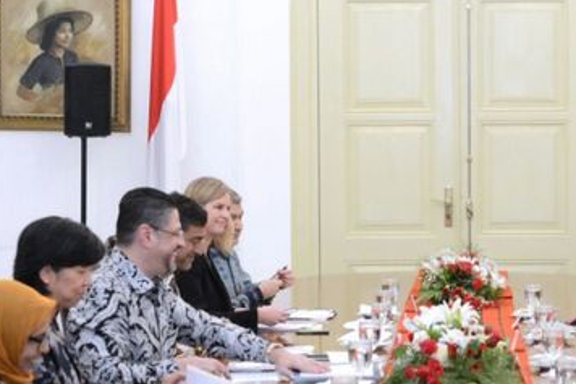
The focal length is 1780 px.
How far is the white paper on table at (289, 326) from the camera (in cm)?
751.2
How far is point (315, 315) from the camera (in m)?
7.906
